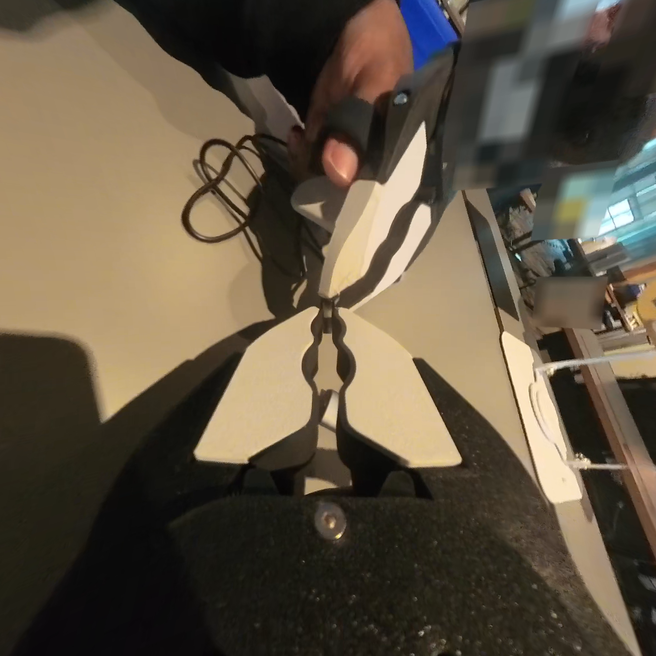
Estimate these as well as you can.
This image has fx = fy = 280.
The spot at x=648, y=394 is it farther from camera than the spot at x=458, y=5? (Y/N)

N

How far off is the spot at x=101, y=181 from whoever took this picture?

Approx. 135 millimetres

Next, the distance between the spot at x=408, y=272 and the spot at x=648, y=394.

Approx. 2948 millimetres

